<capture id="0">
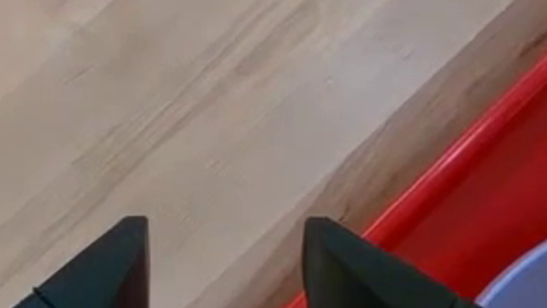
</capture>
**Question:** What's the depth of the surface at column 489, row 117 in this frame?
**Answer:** 31.0 cm

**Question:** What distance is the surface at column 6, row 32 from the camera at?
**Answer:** 27.8 cm

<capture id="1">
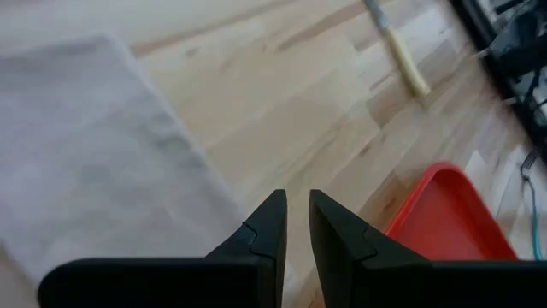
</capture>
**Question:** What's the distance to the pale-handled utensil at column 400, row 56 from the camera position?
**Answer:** 38.4 cm

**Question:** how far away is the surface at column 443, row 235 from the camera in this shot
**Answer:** 33.8 cm

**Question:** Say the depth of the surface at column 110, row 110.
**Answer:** 19.5 cm

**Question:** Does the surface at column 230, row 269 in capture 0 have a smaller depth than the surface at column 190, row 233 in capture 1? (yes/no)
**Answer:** no

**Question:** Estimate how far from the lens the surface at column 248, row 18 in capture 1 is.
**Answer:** 27.7 cm

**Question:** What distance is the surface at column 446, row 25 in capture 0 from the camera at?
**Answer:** 32.5 cm

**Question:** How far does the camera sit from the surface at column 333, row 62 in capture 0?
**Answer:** 31.2 cm

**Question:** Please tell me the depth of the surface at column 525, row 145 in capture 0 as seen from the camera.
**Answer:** 33.0 cm

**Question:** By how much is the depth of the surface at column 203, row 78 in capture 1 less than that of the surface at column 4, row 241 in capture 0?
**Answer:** 3.9 cm

